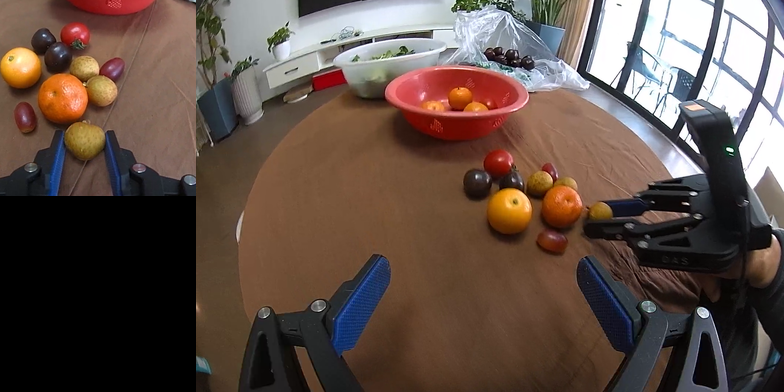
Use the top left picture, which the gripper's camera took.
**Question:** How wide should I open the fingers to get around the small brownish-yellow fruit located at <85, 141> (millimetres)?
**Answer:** About 27 mm.

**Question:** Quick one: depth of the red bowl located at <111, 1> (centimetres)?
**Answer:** About 17.8 cm.

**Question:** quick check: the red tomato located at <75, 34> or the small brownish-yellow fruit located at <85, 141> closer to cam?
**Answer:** The small brownish-yellow fruit.

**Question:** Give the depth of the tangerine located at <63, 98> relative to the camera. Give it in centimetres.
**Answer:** About 11.8 cm.

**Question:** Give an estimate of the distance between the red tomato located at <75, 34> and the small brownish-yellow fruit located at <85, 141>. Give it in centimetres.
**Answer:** About 10.8 cm.

